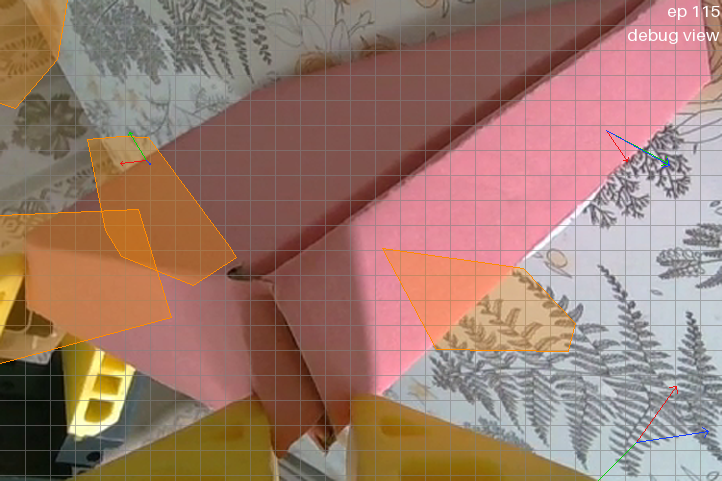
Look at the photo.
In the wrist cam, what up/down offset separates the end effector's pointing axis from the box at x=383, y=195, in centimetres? 2.8cm up
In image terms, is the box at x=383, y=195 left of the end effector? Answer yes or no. no
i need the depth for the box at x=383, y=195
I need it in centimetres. approximately 10.3cm
